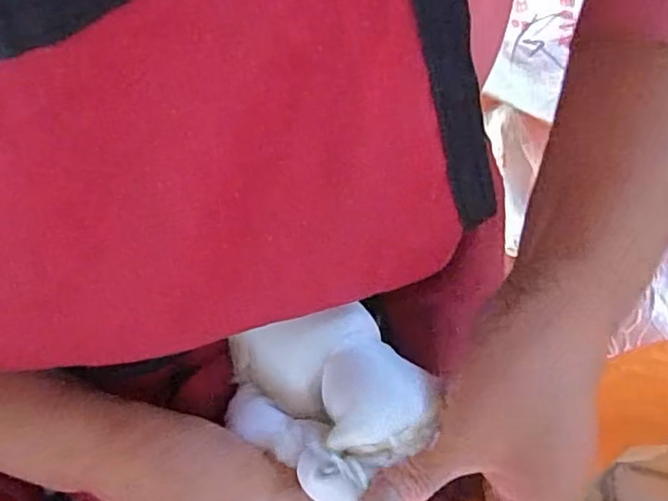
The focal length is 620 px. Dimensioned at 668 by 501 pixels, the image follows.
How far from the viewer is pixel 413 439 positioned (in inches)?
9.94

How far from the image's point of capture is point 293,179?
0.643 feet

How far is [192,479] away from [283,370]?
6.7cm

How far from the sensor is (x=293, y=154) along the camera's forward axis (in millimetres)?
190

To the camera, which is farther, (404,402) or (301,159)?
(404,402)

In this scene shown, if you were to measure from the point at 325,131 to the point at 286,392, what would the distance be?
0.154m

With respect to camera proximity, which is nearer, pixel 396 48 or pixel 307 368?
pixel 396 48

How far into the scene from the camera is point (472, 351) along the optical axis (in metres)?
0.267

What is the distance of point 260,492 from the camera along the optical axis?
267mm

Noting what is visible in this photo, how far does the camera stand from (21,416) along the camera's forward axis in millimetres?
255

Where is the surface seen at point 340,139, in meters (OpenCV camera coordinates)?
(0.001, -0.032, 0.187)

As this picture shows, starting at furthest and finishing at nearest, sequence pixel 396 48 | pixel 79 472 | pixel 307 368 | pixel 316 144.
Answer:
pixel 307 368
pixel 79 472
pixel 316 144
pixel 396 48

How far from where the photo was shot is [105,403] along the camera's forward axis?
0.862ft

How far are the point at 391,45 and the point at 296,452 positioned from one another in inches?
7.21

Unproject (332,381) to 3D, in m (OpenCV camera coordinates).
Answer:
(-0.001, 0.062, 0.286)

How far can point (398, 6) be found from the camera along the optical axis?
0.521 feet

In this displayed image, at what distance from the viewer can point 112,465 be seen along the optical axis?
10.03 inches

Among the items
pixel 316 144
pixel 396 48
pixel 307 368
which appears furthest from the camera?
pixel 307 368

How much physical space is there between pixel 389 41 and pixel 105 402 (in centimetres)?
19.4

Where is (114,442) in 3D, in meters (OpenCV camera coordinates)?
(-0.096, 0.084, 0.257)

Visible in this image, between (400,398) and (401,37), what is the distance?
0.514 ft

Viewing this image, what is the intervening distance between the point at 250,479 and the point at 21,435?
0.102m

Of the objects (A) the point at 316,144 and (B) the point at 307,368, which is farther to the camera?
(B) the point at 307,368
